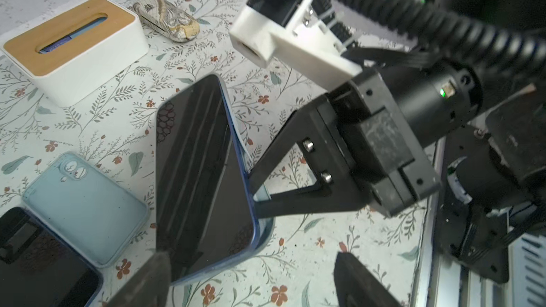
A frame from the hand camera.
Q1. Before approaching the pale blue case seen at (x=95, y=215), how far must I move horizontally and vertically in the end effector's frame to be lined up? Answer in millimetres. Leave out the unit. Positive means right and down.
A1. -191, 124

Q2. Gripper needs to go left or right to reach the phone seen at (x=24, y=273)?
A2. left

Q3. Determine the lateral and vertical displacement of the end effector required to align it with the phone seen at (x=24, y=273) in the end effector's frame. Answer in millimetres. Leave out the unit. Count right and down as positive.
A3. -239, 147

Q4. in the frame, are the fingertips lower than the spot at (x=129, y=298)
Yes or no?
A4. No

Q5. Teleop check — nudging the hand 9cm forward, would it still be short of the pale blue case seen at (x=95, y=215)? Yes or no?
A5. Yes

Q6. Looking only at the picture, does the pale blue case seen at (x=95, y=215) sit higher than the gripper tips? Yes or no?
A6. Yes

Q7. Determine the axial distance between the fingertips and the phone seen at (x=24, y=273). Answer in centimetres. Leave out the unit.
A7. 9.3

